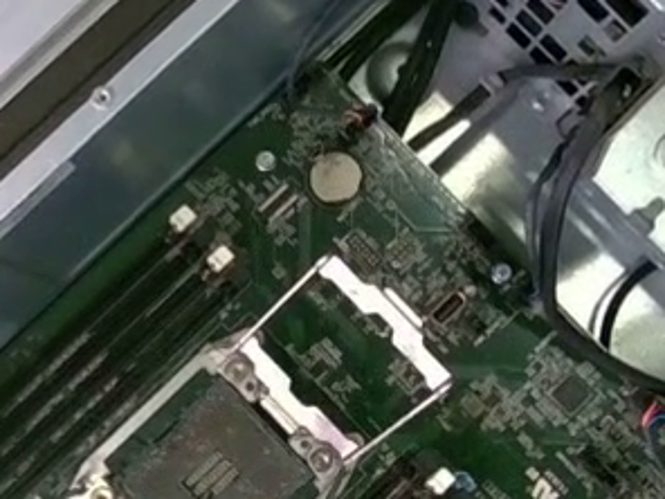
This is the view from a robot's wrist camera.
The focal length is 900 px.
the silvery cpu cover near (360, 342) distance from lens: 345 millimeters
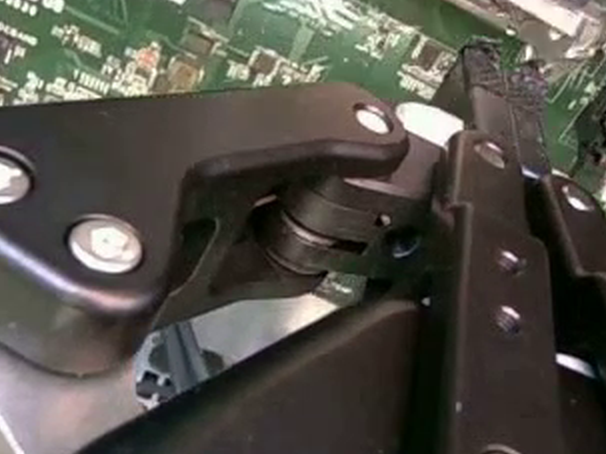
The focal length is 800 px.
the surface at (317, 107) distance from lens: 109 millimeters
